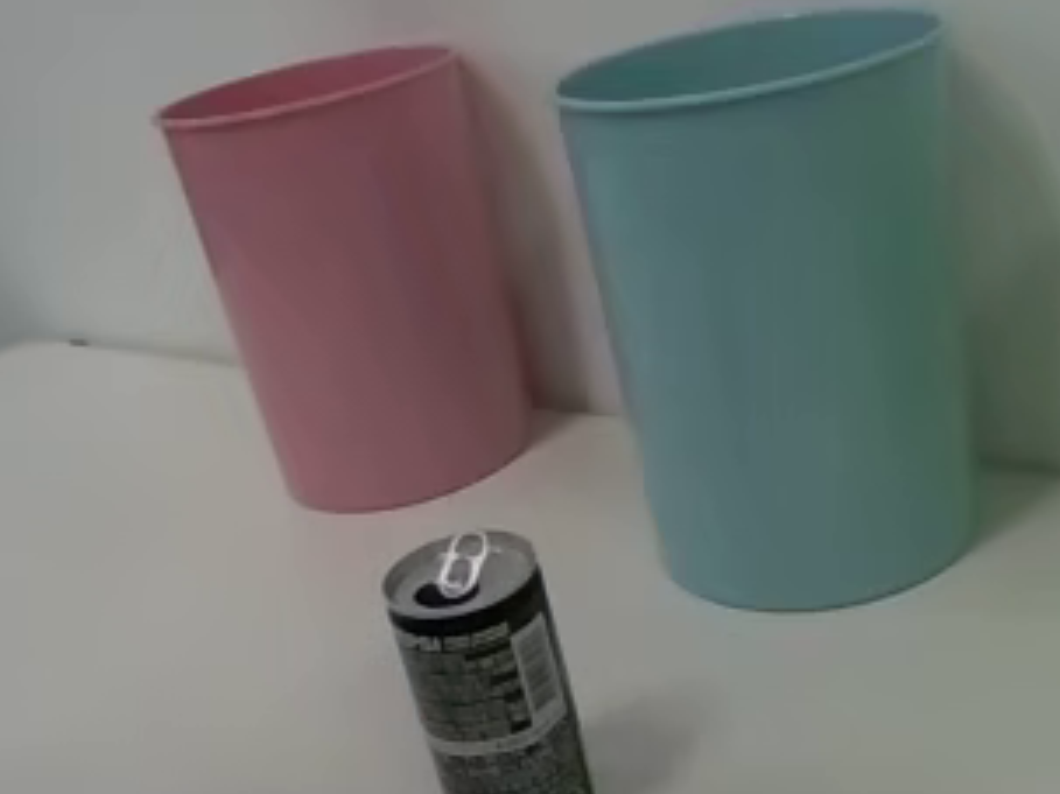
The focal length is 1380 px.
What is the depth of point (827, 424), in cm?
54.7
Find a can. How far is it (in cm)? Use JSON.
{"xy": [488, 697], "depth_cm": 44.7}
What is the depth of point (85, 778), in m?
0.57
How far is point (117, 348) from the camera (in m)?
1.11
